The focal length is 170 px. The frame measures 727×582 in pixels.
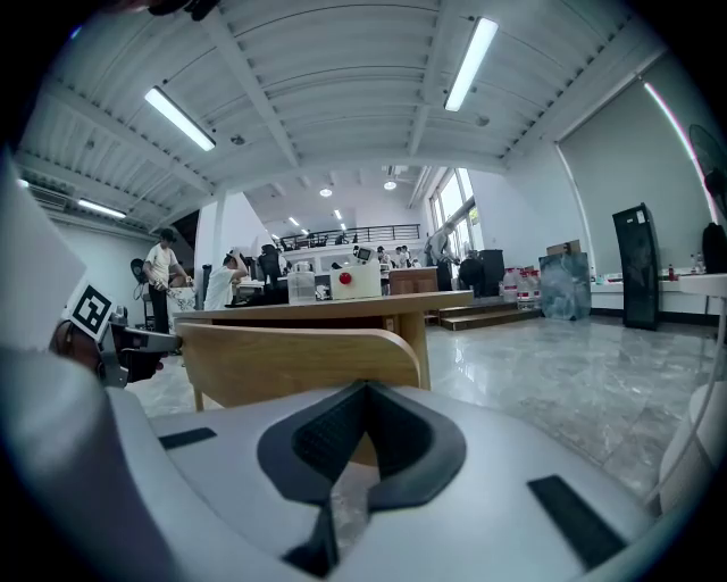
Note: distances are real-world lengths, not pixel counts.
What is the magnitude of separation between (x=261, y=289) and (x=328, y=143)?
2.575 m

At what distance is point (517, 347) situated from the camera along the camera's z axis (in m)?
1.025

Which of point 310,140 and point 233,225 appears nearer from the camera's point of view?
point 310,140

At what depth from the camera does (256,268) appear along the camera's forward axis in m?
2.794

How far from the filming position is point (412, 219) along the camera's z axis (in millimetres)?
6854

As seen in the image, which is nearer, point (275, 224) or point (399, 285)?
point (399, 285)

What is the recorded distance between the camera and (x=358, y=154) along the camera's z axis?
2.401 meters

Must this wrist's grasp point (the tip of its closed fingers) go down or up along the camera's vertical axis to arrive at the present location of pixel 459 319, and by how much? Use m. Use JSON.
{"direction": "down", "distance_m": 0.256}

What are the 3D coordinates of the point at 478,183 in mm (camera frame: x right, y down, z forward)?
(2820, -2747, 3394)

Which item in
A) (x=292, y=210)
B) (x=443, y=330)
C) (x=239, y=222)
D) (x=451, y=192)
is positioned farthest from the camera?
(x=292, y=210)

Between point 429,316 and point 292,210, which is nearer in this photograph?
point 429,316

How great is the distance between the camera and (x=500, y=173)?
247.8cm

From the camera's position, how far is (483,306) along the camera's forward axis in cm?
214.3

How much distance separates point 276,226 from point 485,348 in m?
8.148

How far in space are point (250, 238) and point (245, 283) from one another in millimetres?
2938

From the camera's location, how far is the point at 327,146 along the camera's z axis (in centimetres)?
227.2

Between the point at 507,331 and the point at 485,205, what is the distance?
3423 millimetres

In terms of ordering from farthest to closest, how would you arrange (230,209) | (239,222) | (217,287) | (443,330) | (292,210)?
(292,210) → (239,222) → (230,209) → (443,330) → (217,287)

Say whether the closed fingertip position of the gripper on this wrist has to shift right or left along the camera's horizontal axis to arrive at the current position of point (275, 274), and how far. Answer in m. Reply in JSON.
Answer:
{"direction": "left", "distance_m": 1.511}

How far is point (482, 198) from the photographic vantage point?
3.411 metres

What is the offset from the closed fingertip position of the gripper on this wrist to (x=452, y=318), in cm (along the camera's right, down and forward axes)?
(108.5, 26.0, 187.8)

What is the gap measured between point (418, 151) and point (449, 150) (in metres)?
0.610

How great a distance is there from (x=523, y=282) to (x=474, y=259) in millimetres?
1193

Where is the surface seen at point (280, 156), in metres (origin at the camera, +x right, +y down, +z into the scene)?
(-1.461, -2.345, 2.289)

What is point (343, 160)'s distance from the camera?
2.412m

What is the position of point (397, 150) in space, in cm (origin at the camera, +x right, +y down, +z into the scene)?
(52.9, -241.7, 238.5)

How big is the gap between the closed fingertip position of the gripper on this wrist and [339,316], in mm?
80
